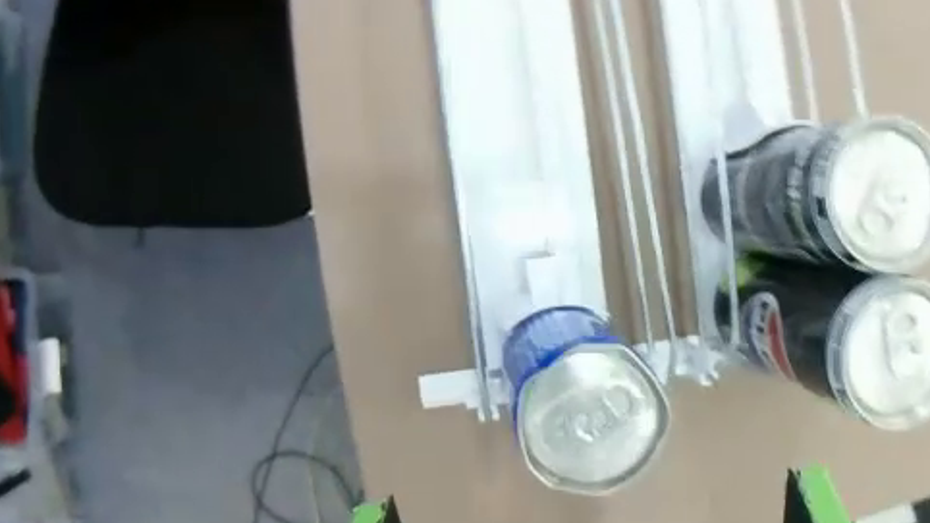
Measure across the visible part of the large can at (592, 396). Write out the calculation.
Physical size ~ 4.8 cm
Edges: (514, 416), (658, 380)
Apparent size = sqrt((658 - 514)**2 + (416 - 380)**2) = 148 px
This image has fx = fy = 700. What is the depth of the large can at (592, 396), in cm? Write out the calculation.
Distance from the camera = focal length * physical size / apparent size = 700 * 4.8 / 148 = 22.7 cm
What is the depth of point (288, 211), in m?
0.829
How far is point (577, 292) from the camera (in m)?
0.356
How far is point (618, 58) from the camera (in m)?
0.352
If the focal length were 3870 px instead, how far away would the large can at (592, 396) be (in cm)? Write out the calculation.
Distance from the camera = focal length * physical size / apparent size = 3870 * 4.8 / 148 = 125.5 cm
